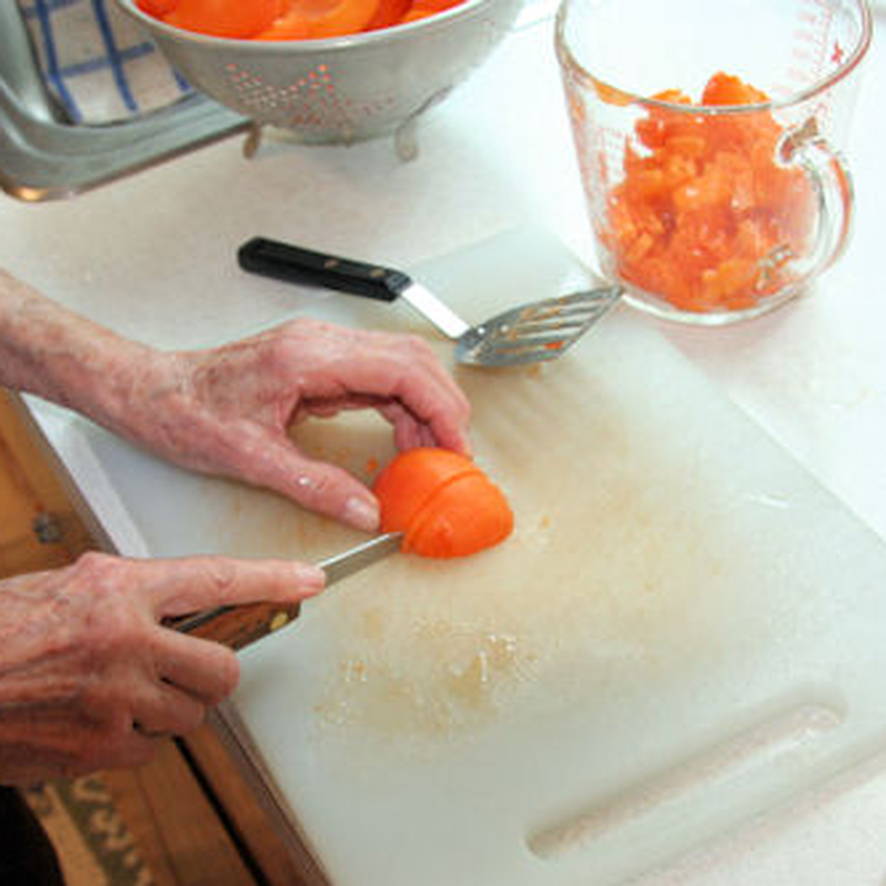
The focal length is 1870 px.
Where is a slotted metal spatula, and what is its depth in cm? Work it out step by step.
Location: (469, 339)
Opposite edges: (238, 254), (578, 339)
Apparent span = sqrt((578 - 238)^2 + (339 - 254)^2) = 350 px
True span ≈ 18.2 cm
Distance = focal length * true span / apparent span = 1870 * 18.2 / 350 = 97.2 cm
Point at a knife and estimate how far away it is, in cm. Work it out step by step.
Location: (278, 613)
Opposite edges: (179, 631), (403, 541)
Apparent span = sqrt((403 - 179)^2 + (631 - 541)^2) = 241 px
True span ≈ 10.8 cm
Distance = focal length * true span / apparent span = 1870 * 10.8 / 241 = 83.8 cm
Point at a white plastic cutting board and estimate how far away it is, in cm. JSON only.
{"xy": [568, 639], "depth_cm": 84.6}
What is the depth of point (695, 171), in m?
0.921
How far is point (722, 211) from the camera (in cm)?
93.2
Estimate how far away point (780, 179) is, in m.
0.922
